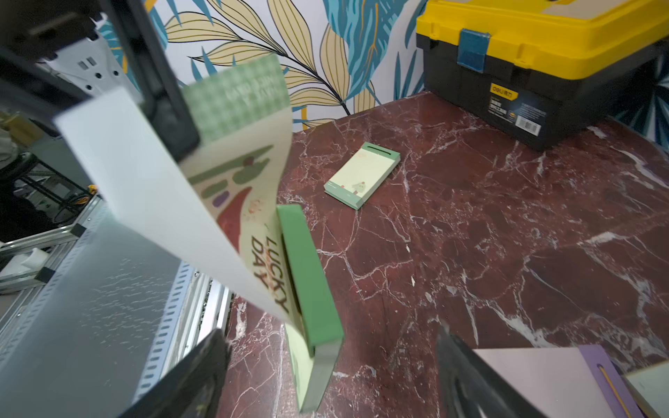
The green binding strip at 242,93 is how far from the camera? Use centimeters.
Around 7.0 centimeters.
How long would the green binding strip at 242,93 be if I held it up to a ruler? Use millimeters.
Around 29 millimeters.
